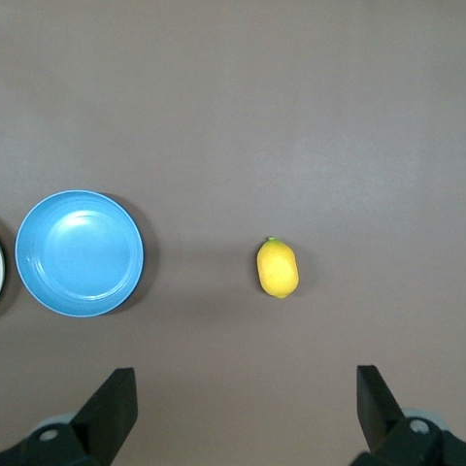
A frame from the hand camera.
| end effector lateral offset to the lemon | Right: 0.8 inches |
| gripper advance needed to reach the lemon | 14.7 inches |
